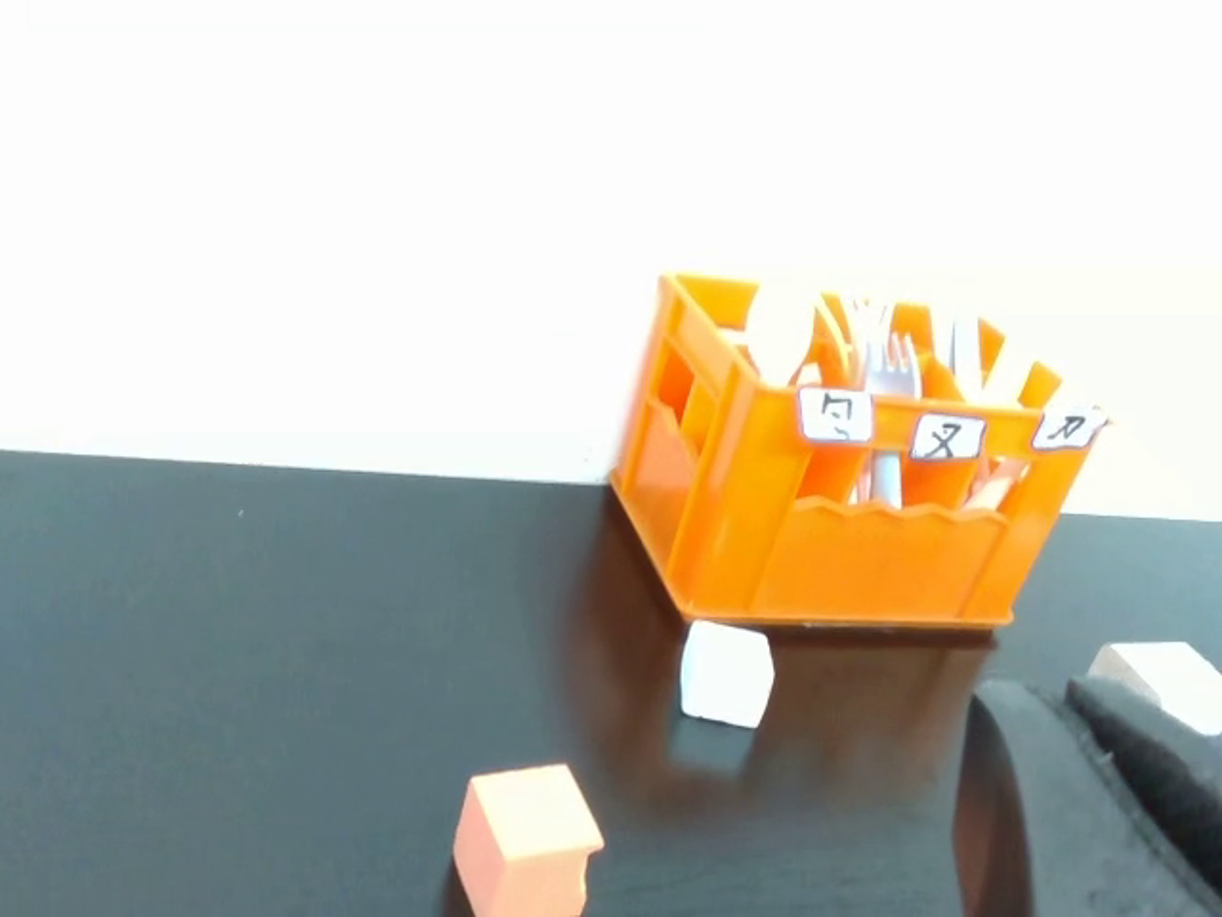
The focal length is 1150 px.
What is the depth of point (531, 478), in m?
0.663
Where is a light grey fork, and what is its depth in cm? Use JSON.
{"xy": [892, 371], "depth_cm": 56.2}
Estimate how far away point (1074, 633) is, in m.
0.661
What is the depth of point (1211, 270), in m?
0.721
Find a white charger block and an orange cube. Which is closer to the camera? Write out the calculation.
White charger block: pixel (728, 673), depth ≈ 50.2 cm
Orange cube: pixel (527, 835), depth ≈ 38.1 cm
Compare the depths: 38.1 < 50.2
Closer to the camera: orange cube
